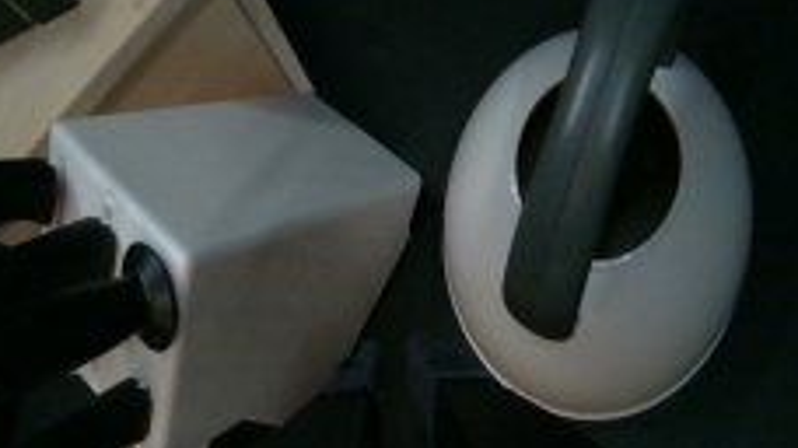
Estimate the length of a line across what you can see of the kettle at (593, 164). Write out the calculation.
Actual size ≈ 10.2 cm
Endpoints: (456, 164), (743, 164)
Apparent size = 743 - 456 = 287 px
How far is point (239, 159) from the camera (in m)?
0.20
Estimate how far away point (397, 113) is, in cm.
29.0
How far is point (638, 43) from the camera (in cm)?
13.9
